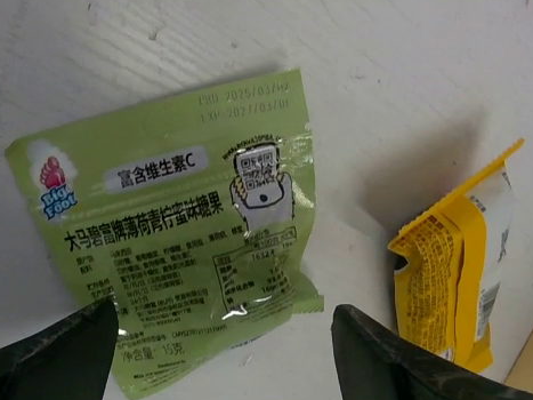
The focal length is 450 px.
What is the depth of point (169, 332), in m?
0.16
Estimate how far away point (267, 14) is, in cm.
13.4
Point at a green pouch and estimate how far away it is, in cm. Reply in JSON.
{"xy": [171, 207], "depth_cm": 14.1}
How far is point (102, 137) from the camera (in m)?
0.13
